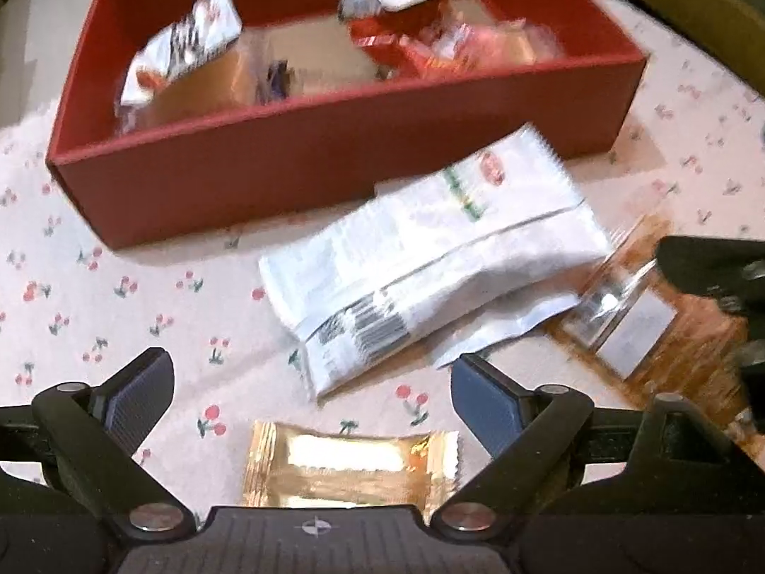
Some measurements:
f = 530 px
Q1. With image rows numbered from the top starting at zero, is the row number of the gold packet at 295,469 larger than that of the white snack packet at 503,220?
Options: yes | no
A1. yes

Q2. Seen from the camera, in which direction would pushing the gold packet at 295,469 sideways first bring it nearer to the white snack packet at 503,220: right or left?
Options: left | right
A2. right

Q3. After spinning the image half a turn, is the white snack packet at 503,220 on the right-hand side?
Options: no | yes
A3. no

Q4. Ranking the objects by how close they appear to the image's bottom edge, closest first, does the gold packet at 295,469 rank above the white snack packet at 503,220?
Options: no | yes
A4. yes

